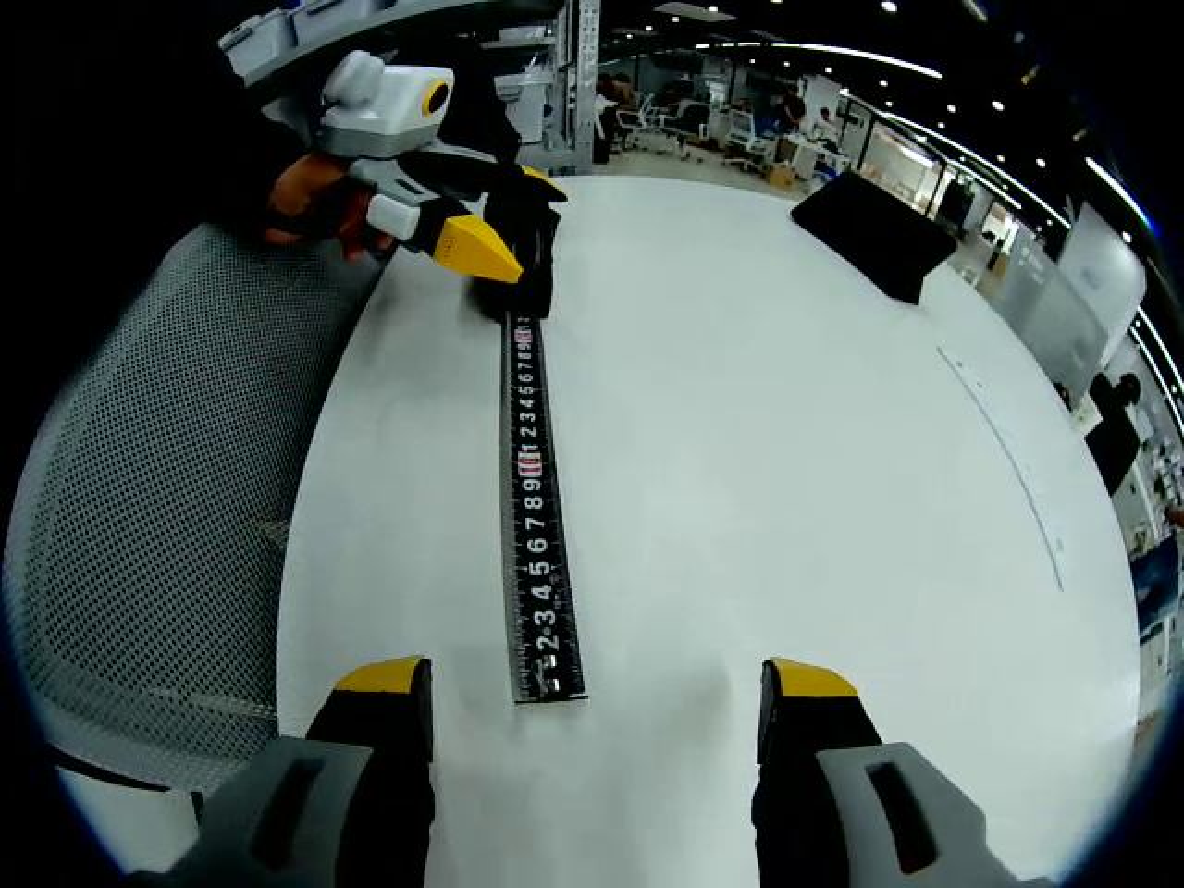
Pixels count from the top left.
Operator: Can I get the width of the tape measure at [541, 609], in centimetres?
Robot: 2.5 centimetres
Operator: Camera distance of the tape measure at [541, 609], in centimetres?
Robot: 13.9 centimetres
